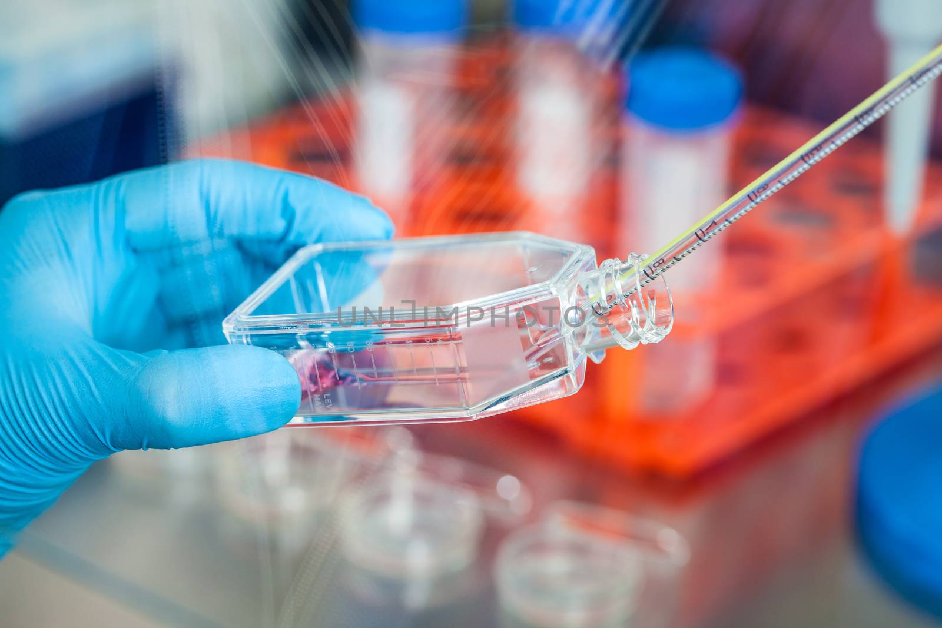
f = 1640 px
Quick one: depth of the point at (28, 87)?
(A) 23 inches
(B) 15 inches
A
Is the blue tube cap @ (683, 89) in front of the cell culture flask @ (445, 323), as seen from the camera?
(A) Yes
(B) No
B
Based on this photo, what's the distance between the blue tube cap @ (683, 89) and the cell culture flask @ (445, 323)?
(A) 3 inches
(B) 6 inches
B
